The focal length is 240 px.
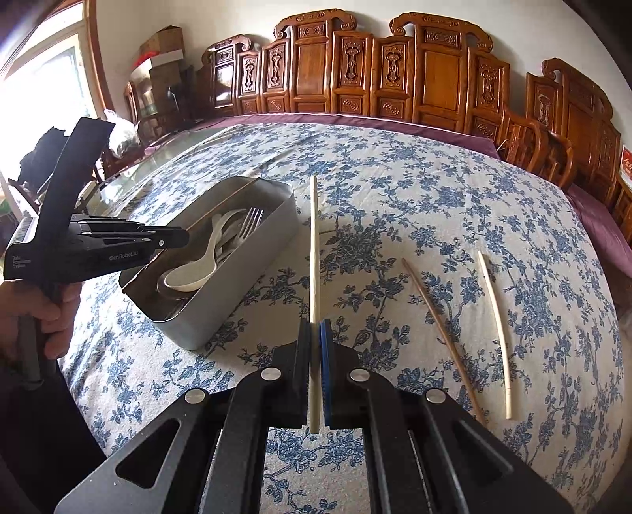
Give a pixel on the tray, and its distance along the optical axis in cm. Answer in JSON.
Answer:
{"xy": [236, 300], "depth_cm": 22.4}

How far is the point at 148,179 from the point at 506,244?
30.04 inches

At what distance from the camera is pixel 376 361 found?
0.598ft

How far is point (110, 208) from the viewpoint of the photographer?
44.5 centimetres

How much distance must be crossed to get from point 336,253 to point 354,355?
179 millimetres

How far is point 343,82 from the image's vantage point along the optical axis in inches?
39.63

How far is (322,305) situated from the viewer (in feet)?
0.734

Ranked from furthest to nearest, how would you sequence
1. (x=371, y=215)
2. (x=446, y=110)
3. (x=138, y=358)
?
(x=446, y=110) > (x=371, y=215) > (x=138, y=358)

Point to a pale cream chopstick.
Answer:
[314,244]

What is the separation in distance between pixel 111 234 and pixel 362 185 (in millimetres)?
333

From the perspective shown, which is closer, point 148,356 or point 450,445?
point 450,445

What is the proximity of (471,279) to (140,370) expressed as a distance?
14.12 inches

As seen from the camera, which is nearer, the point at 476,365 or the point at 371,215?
the point at 476,365

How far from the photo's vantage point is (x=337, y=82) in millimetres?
1017

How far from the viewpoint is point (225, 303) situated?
0.210m

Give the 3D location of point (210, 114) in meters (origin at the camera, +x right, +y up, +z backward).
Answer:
(-0.801, 1.168, -1.480)

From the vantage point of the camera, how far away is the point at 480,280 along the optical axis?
22.0 cm

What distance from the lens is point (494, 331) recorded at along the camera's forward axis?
0.592ft

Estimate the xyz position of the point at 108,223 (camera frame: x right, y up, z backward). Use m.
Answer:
(-0.192, 0.041, -0.163)
